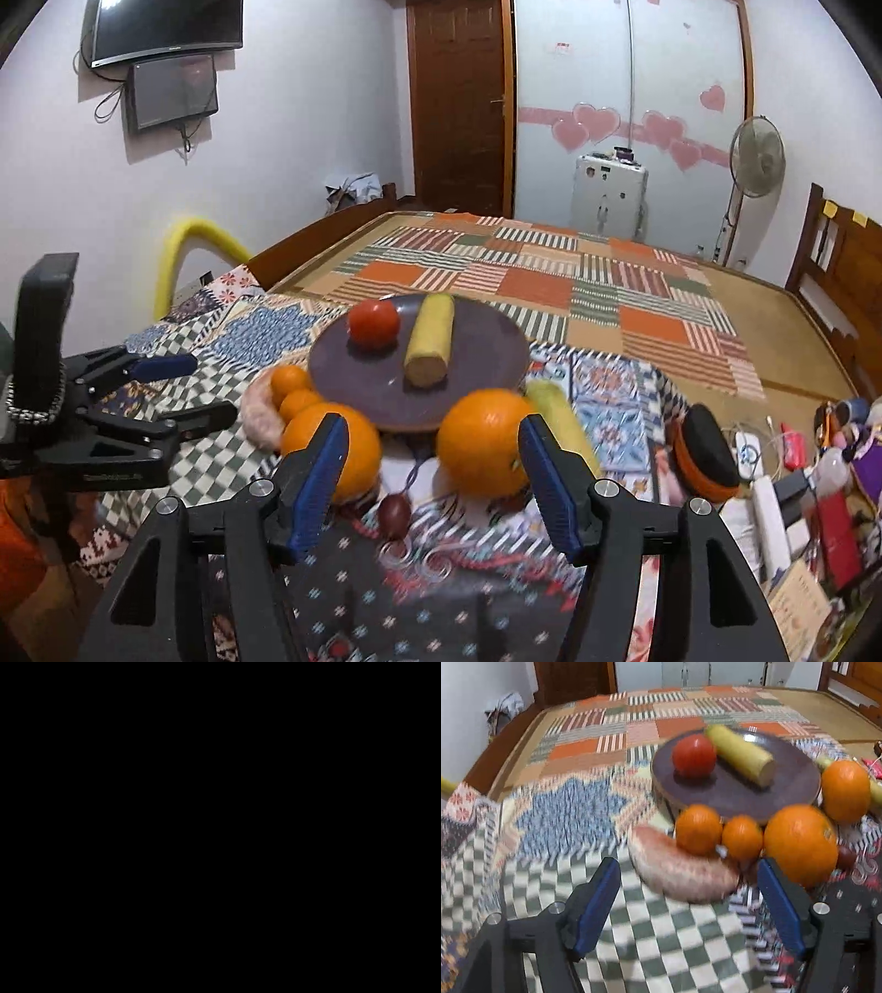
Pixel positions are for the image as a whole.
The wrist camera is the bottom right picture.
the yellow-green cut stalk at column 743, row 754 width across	3 cm.
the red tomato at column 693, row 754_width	5 cm.
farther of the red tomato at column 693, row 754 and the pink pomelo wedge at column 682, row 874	The red tomato.
